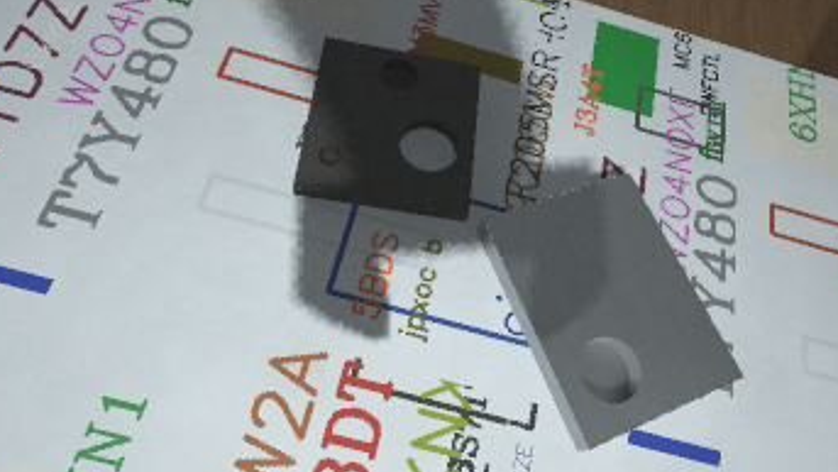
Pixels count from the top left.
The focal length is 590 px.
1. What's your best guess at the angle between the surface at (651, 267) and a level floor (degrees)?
0°
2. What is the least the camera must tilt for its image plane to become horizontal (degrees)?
25°
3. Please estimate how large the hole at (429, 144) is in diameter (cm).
4 cm
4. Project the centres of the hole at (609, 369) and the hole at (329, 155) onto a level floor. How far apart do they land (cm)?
19 cm
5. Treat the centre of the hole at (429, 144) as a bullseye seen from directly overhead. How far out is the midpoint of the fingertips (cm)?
20 cm
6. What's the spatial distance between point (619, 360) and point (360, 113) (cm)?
21 cm
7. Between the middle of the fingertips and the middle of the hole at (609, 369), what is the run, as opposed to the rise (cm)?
12 cm
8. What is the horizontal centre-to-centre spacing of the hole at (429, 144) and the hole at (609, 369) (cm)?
16 cm
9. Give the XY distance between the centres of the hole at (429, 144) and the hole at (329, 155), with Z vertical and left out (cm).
6 cm
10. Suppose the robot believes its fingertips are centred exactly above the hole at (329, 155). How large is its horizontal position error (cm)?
20 cm
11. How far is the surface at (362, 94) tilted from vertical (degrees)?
90°
